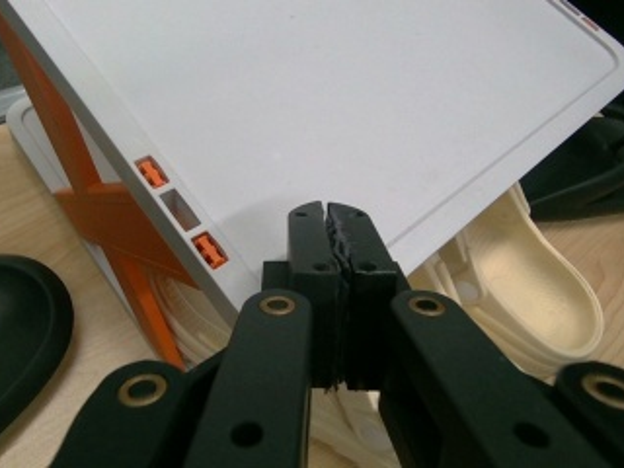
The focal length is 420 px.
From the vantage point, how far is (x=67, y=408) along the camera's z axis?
0.219m

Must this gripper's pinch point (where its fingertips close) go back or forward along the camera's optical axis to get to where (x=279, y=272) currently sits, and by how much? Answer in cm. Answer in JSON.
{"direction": "back", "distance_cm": 2.3}

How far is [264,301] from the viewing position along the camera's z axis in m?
0.074

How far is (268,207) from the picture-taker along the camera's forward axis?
0.113 meters

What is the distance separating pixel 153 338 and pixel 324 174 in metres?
0.154

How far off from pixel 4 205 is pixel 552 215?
0.428 m

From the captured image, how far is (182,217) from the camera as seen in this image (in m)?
0.107

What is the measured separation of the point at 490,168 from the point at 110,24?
0.132 meters

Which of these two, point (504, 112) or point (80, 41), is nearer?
point (80, 41)

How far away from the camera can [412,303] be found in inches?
3.01

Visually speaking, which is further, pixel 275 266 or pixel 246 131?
pixel 246 131

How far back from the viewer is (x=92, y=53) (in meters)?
0.119

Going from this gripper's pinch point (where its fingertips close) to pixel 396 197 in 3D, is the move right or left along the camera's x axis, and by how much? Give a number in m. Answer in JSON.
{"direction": "right", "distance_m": 0.023}

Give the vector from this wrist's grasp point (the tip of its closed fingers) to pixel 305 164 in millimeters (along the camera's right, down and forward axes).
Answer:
(-4, -22, 13)

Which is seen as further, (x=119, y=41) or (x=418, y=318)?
(x=119, y=41)

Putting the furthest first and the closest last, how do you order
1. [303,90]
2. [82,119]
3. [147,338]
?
[147,338] → [303,90] → [82,119]

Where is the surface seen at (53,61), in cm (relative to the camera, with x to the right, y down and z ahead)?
(-7.2, -4.8, 11.2)

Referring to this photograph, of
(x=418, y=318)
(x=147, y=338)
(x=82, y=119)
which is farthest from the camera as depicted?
(x=147, y=338)

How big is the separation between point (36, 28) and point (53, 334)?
0.159m

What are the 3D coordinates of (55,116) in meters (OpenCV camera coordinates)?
(-0.095, -0.044, 0.149)

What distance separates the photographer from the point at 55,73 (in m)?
0.113

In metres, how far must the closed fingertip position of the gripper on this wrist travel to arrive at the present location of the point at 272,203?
0.017

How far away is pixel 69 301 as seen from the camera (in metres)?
0.227

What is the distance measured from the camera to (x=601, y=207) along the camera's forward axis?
404mm

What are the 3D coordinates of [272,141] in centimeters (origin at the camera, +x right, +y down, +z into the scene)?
(-1.2, -2.7, 12.5)

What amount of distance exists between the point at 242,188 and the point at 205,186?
0.010 m

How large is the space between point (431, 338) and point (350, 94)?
3.98 inches
